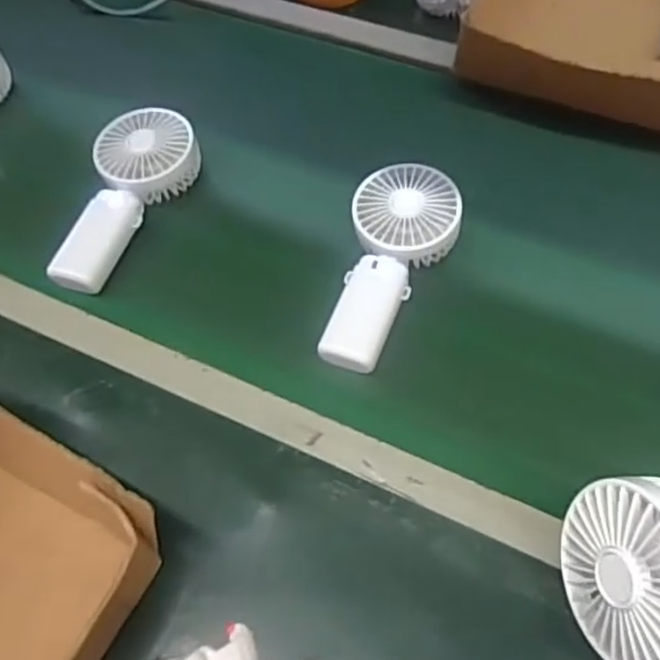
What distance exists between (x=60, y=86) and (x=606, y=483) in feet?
2.20

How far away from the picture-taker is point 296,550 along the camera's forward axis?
44.6cm

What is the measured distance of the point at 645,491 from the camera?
12.14 inches

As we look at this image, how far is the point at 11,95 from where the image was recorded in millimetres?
734

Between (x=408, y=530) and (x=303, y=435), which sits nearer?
(x=408, y=530)

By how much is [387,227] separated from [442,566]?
0.846 feet

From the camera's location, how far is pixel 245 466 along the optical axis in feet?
1.57

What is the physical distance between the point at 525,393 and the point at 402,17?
1.516 feet

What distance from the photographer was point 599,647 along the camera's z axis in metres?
0.33

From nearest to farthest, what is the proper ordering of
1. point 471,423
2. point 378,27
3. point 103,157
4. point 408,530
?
point 408,530 < point 471,423 < point 103,157 < point 378,27

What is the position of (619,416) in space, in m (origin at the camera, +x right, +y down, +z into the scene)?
(0.220, 0.065, 0.509)

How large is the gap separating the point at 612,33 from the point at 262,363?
1.705 ft

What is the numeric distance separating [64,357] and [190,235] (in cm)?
15.0

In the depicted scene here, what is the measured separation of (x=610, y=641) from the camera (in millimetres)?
322

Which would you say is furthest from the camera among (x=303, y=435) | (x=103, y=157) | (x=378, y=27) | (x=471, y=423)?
(x=378, y=27)

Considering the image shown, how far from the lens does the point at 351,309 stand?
1.725 ft

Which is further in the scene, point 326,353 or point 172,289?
point 172,289

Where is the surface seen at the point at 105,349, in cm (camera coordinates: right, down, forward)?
(-16.8, 1.4, 54.1)

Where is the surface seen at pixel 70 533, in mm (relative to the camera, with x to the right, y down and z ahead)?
(-177, 140, 501)

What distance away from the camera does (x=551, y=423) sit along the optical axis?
20.94 inches

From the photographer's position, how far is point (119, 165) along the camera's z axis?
0.61 meters

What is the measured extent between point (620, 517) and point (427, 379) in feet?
0.82

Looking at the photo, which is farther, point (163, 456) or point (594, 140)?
point (594, 140)
